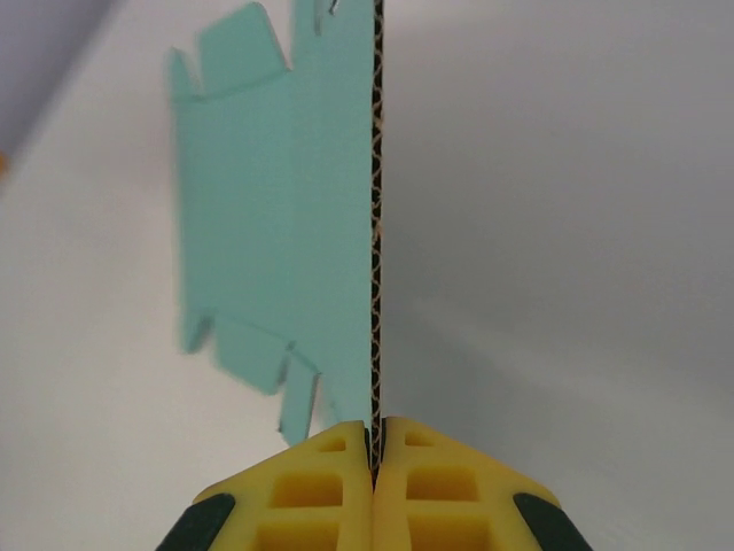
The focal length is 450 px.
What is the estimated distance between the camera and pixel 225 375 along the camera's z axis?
299 millimetres

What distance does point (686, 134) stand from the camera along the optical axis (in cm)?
21.4

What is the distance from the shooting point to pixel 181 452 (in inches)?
11.62

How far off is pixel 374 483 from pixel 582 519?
163mm

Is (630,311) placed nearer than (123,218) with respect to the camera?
Yes

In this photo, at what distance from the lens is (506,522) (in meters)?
0.057

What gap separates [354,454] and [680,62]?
0.259 meters

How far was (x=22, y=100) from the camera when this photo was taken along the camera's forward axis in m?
0.581

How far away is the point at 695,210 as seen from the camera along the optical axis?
0.202 meters

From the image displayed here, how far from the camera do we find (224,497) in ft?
0.207

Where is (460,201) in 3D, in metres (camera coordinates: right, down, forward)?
(0.053, -0.042, 0.259)

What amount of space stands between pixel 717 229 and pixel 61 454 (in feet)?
1.497

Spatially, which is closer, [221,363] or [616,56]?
[616,56]

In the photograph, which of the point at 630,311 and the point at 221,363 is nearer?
the point at 630,311

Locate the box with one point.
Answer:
(275, 208)

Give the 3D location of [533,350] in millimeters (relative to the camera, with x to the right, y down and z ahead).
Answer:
(79, 37, 215)

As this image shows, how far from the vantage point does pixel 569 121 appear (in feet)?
0.800

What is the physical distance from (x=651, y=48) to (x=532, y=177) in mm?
91
